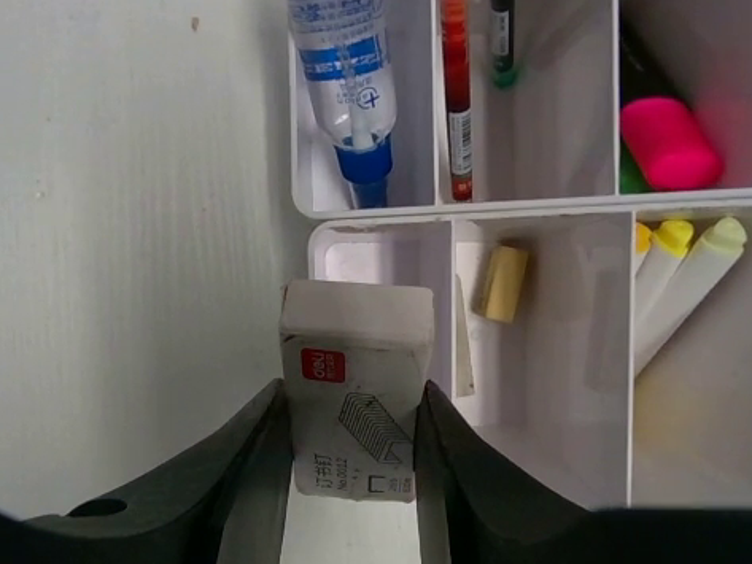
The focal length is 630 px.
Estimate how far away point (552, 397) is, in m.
0.255
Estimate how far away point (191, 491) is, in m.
0.081
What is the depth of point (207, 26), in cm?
28.2
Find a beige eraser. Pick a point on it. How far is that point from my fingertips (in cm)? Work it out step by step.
Where the fingertips would meet: pixel (355, 393), depth: about 14.9 cm
Beige eraser: pixel (506, 266), depth: about 27.0 cm
Forward = object depth - fingertip depth = 27.0 - 14.9 = 12.1 cm
Right of the fingertips: about 6.0 cm
Down from the fingertips: about -4.2 cm
Straight-line distance = sqrt(forward^2 + right^2 + down^2) = sqrt(12.1^2 + 6.0^2 + (-4.2)^2) = 14.1 cm
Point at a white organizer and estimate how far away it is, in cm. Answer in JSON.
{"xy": [725, 5], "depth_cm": 19.9}
